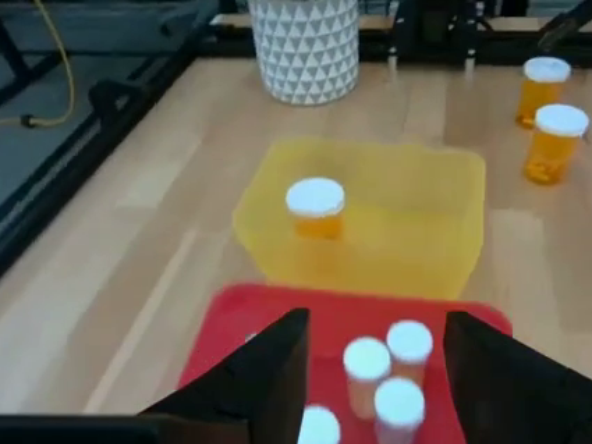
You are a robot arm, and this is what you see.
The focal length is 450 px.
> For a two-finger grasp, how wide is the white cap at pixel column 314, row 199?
The white cap at pixel column 314, row 199 measures 4.5 cm across.
